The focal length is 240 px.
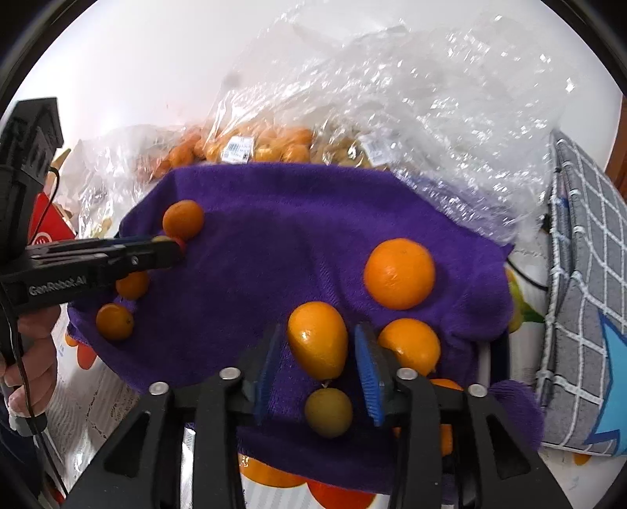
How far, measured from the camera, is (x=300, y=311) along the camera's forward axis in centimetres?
12.1

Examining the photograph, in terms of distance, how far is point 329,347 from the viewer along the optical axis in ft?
0.354

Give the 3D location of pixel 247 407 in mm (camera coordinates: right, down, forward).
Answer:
(-23, 45, 66)

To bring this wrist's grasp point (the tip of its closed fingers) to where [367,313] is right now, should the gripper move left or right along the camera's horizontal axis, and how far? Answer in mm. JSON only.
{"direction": "right", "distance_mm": 29}

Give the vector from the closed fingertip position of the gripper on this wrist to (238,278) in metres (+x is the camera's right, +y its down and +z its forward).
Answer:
(-0.061, -0.028, 0.044)

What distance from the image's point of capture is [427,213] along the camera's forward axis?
6.55 inches

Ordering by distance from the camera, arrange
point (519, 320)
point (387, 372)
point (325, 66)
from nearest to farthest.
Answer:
point (387, 372), point (519, 320), point (325, 66)

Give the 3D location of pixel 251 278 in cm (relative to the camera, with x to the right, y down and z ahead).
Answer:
(-4.8, 0.9, 17.2)

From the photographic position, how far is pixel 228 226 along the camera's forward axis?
0.689 ft

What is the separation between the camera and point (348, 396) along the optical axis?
0.115 m

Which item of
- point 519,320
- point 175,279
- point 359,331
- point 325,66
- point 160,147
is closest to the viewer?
point 359,331

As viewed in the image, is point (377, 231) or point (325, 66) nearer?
point (377, 231)

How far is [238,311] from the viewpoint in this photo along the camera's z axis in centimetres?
15.6

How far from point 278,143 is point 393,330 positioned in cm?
24.0

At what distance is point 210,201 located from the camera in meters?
0.233

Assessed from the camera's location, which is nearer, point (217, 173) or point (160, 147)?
point (217, 173)

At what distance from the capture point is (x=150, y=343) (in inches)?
5.64

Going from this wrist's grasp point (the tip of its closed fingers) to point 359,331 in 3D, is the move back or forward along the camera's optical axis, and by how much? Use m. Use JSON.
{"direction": "back", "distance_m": 0.021}

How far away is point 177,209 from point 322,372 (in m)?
0.184

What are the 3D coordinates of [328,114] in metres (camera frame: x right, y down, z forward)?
(0.012, -0.183, 0.248)

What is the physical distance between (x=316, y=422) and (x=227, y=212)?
0.660 ft

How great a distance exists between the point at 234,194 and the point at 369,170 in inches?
5.34

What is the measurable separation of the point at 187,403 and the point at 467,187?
0.218m

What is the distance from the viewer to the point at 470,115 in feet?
0.485

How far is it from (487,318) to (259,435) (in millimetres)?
135

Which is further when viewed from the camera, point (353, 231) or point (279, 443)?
point (353, 231)

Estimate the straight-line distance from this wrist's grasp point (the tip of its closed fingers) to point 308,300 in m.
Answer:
0.031
